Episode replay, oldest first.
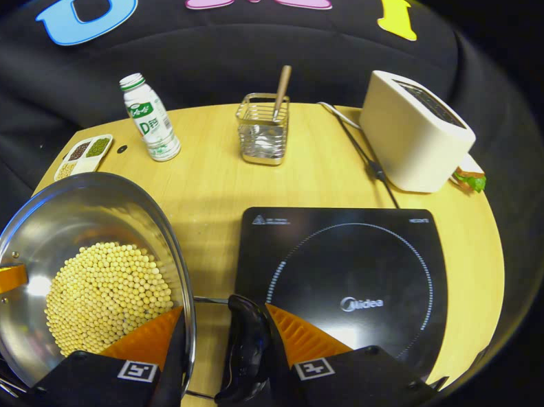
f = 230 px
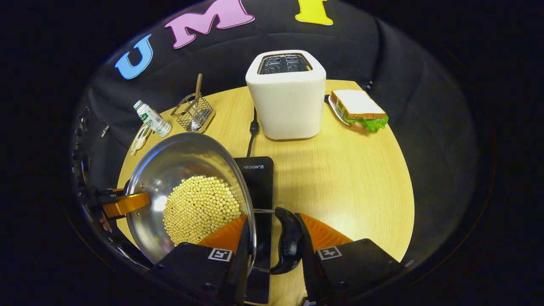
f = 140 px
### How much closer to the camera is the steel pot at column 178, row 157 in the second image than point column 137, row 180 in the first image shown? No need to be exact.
17 centimetres

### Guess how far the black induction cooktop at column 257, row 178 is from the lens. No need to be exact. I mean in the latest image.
About 21 centimetres

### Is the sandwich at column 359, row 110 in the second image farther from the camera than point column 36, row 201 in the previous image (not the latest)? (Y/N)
Y

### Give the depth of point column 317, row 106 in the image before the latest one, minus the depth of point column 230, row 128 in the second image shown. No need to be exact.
17 centimetres

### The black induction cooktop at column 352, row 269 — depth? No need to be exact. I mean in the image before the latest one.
About 23 centimetres

